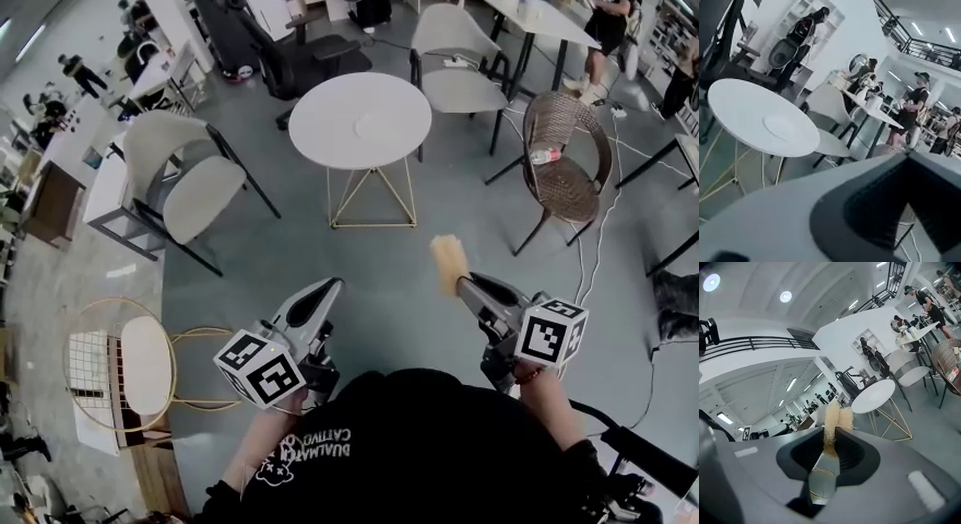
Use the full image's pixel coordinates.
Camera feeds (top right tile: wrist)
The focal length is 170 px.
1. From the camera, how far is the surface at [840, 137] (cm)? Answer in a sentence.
The camera sees the surface at [840, 137] at a depth of 159.3 centimetres.
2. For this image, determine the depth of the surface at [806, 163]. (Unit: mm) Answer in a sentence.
The surface at [806, 163] is at a depth of 1826 millimetres.
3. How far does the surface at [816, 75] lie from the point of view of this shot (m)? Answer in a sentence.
In camera coordinates, the surface at [816, 75] has a depth of 3.589 metres.
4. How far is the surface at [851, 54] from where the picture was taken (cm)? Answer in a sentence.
The distance from the camera to the surface at [851, 54] is 359.5 centimetres.
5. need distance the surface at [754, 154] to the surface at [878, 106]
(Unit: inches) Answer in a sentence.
The straight-line distance between the surface at [754, 154] and the surface at [878, 106] is 47.0 inches.
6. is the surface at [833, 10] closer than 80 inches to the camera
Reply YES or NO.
NO
